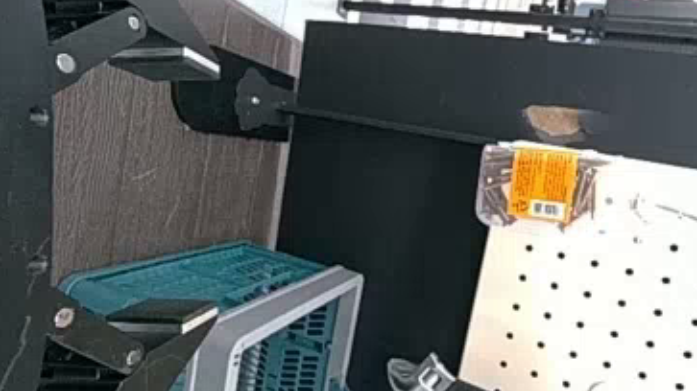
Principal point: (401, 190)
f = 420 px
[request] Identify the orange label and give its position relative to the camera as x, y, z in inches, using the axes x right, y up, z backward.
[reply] 4.0, 0.4, -11.7
